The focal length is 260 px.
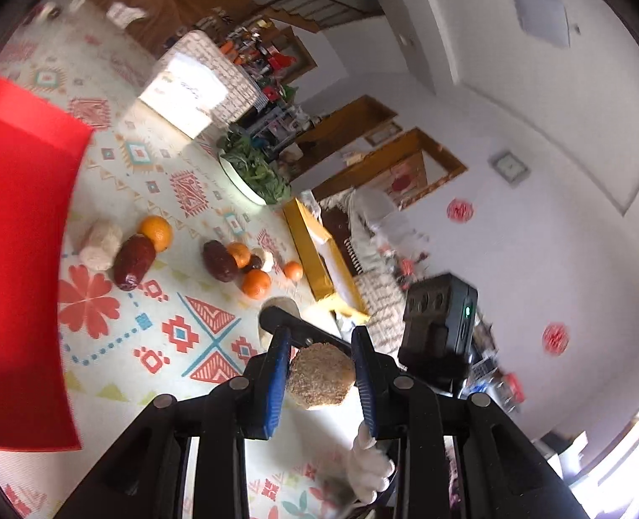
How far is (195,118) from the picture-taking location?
36.0 cm

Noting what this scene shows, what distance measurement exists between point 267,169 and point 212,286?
34.7 centimetres

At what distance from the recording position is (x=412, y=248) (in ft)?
6.65

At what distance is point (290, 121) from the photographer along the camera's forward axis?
369.3cm

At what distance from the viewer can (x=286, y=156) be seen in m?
3.75

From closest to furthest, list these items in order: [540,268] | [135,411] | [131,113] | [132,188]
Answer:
[135,411] < [132,188] < [131,113] < [540,268]

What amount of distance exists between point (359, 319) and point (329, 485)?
17.77 inches

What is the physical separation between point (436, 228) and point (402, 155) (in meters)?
1.15

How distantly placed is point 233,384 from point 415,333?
16.9 cm

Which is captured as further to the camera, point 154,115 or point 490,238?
point 490,238

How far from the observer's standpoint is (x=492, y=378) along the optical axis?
3.967ft

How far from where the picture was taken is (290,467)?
0.19 m

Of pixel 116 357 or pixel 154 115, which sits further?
pixel 154 115

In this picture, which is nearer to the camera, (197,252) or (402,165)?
(197,252)

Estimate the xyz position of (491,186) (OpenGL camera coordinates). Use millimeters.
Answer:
(1760, 757, -2148)

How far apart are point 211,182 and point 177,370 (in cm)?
31.9

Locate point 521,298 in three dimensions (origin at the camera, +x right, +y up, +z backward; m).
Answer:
(1.698, -0.312, -1.667)

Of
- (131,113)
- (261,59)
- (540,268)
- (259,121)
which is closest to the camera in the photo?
(131,113)

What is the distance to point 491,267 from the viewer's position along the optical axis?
1896mm

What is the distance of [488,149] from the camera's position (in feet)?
7.56

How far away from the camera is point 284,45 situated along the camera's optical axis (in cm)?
338.6

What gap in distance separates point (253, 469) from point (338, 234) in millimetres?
1832

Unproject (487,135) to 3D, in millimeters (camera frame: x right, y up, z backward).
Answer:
(2018, 1512, -2371)
